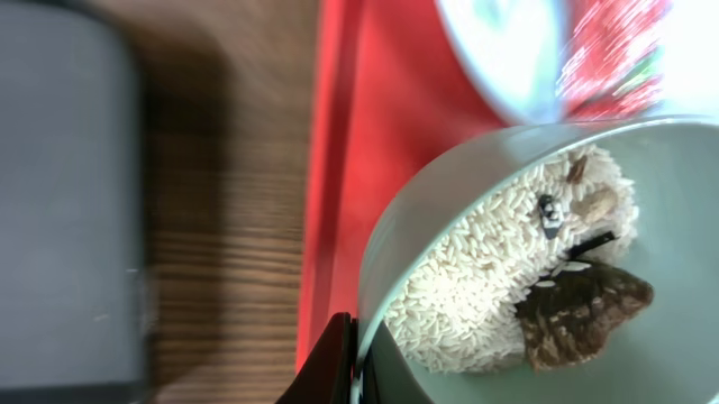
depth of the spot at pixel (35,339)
5.8 in
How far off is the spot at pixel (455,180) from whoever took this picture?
3.5 in
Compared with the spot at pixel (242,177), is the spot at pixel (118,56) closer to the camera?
yes
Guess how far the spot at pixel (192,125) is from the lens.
5.3 in
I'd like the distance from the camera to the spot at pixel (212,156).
5.5 in
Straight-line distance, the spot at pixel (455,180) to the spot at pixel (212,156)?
3.8 in
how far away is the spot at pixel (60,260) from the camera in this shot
5.5 in
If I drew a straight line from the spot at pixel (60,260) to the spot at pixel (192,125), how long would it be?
2.9 in
